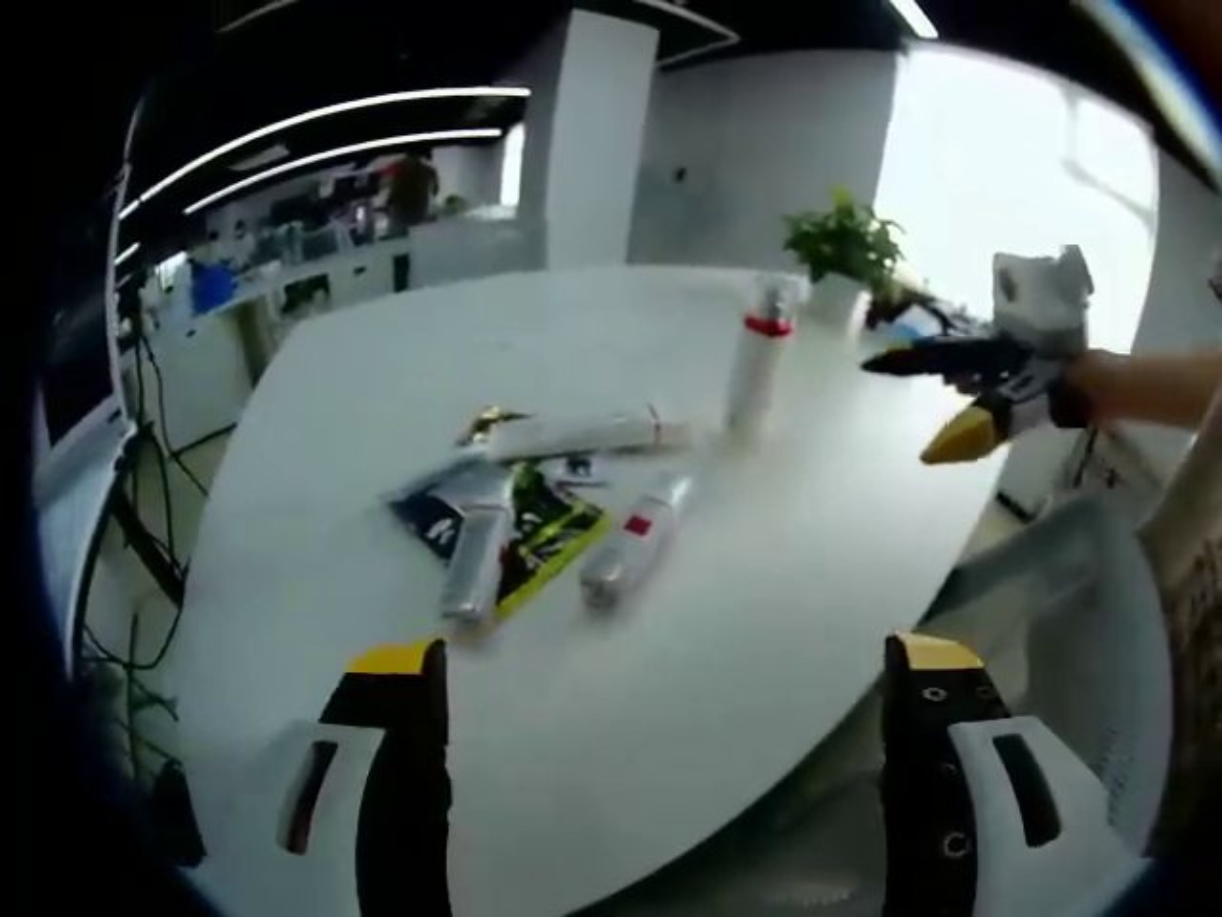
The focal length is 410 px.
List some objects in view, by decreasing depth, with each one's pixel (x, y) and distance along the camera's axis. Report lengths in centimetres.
- green potted plant: [848, 239], 82.1 cm
- clear plastic bottle: [629, 553], 24.3 cm

